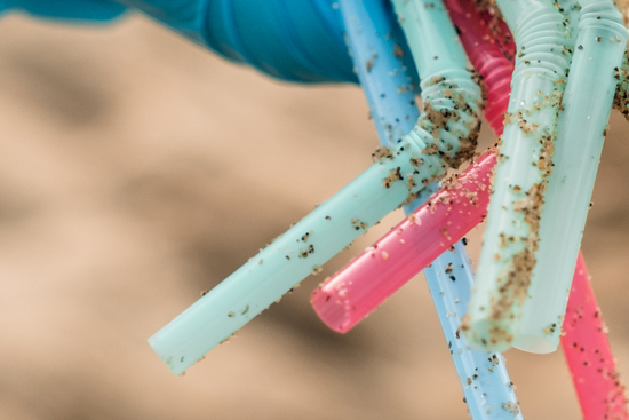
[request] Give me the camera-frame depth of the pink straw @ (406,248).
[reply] ~3.9 inches
